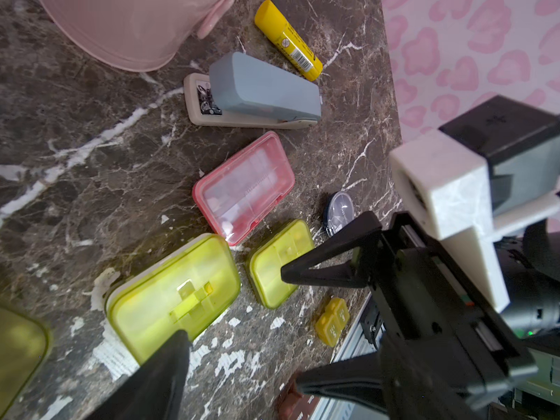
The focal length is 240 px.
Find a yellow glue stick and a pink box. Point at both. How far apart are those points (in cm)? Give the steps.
Yellow glue stick: pixel (288, 40), depth: about 26.6 cm
Pink box: pixel (243, 187), depth: about 23.0 cm
Difference across the image: about 16.5 cm
Depth difference = 26.6 - 23.0 = 3.6 cm
Total distance = sqrt(difference across the image^2 + depth difference^2) = sqrt(16.5^2 + 3.6^2) = 16.9 cm
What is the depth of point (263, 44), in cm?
26.9
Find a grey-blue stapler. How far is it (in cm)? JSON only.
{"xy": [263, 95], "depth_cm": 19.1}
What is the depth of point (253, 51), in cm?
25.9
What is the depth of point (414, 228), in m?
0.164
